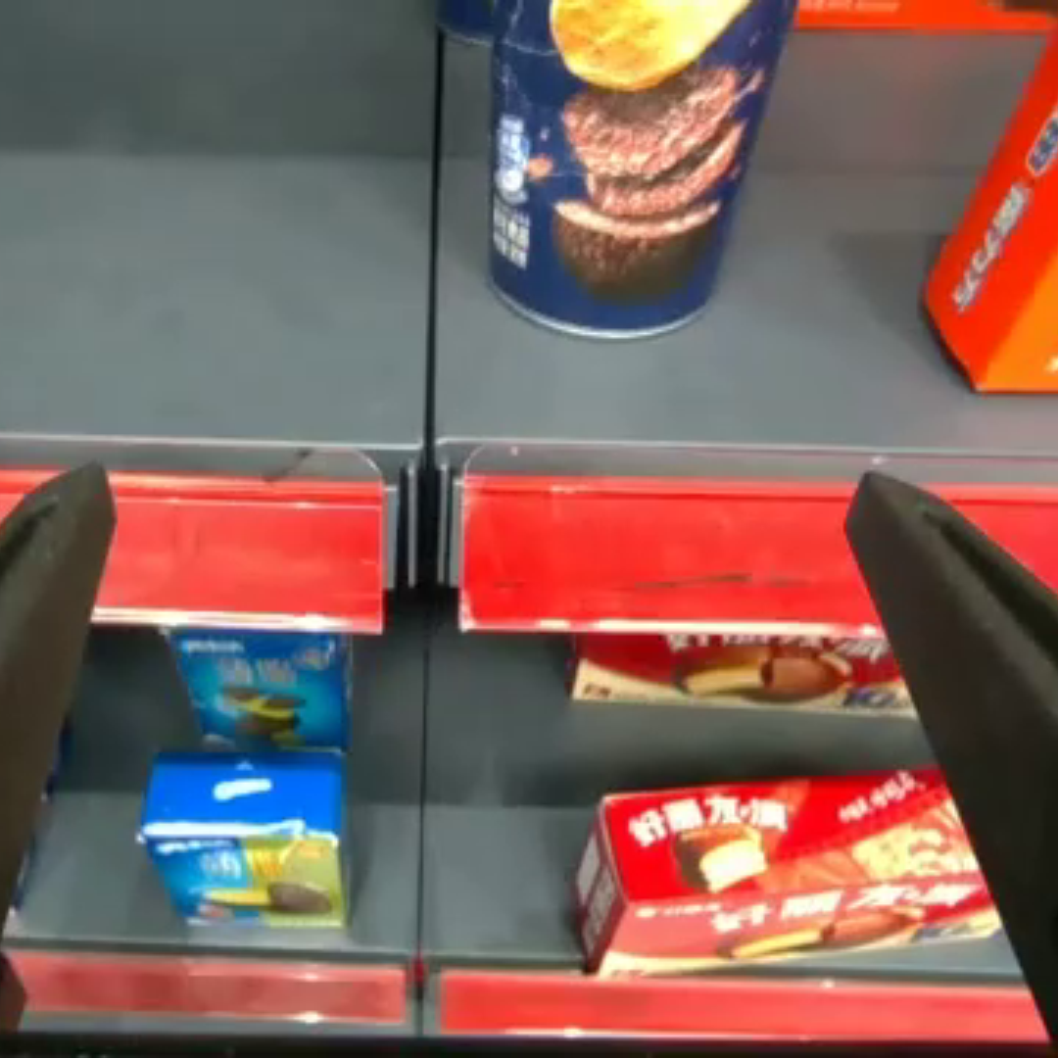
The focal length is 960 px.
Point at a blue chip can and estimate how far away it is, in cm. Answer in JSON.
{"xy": [636, 77], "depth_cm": 20.6}
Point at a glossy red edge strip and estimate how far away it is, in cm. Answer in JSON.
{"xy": [492, 1003], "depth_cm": 51.8}
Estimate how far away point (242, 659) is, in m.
0.520
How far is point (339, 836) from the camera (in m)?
0.453
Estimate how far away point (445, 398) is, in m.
0.246
